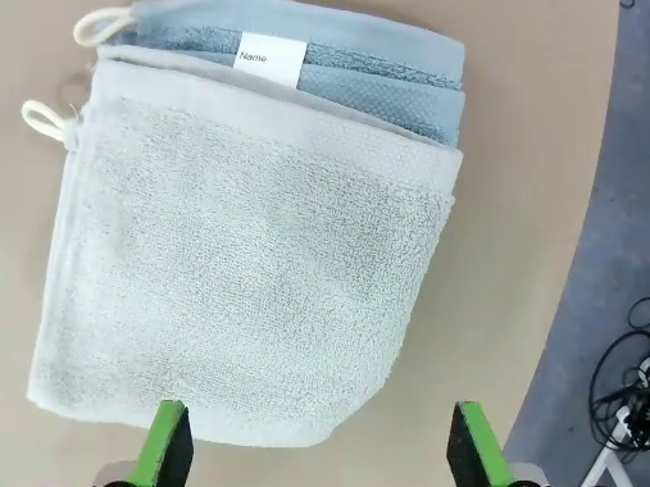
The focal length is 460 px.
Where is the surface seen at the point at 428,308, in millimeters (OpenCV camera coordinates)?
(58, 35, 252)

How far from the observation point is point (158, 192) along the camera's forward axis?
206mm

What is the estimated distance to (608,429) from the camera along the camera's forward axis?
1318 millimetres

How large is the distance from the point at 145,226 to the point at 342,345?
0.368 feet

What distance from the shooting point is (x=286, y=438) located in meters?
0.24

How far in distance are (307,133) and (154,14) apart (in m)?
0.10

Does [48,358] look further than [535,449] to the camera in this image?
No

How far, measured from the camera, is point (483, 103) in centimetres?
21.8

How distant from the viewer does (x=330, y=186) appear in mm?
209

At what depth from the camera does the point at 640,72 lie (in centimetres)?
98.6

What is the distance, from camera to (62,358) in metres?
0.22

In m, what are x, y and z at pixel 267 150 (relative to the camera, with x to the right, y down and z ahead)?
(-0.026, -0.042, 0.207)

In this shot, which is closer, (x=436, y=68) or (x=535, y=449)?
(x=436, y=68)

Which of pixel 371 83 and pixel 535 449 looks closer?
pixel 371 83

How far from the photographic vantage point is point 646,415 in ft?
3.94

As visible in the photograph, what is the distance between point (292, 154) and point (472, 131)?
0.298 ft

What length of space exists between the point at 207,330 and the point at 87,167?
0.10 metres

